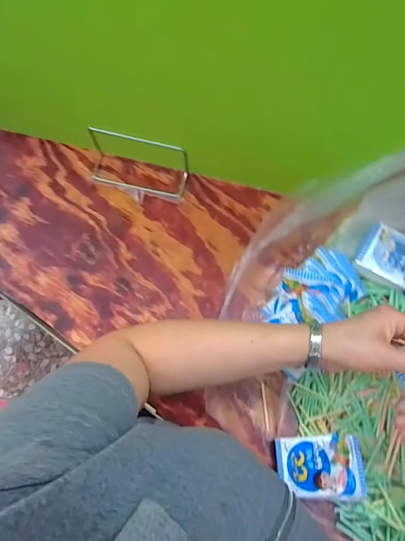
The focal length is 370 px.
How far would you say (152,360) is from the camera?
37.1 cm

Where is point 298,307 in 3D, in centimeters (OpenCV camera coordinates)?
(13.3, 5.0, 50.1)

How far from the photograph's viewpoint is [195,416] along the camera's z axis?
20.66 inches

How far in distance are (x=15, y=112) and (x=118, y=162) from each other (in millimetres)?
342

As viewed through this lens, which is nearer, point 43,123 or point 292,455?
point 292,455

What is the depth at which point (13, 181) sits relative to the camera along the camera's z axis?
0.611 metres

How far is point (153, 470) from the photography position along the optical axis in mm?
258

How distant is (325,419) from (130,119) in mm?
817

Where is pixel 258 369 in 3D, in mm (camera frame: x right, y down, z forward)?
(57, 99, 371)

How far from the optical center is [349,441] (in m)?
0.470

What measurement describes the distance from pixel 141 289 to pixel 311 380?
0.922 feet

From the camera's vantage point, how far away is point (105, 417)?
0.276 metres

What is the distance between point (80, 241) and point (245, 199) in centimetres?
27.0

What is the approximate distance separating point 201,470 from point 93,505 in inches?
3.41

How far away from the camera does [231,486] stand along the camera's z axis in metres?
0.276

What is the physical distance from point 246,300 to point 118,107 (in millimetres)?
644

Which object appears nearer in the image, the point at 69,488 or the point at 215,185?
the point at 69,488

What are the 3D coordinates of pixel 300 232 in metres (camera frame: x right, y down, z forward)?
(0.152, -0.059, 0.562)

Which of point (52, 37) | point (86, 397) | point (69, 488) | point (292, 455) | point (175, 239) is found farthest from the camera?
point (52, 37)

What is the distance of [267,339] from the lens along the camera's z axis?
37.5cm

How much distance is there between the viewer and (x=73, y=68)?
32.34 inches

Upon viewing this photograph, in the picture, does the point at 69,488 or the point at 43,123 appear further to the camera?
the point at 43,123

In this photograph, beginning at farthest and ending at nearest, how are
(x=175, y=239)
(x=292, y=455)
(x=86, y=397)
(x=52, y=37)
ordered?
(x=52, y=37)
(x=175, y=239)
(x=292, y=455)
(x=86, y=397)
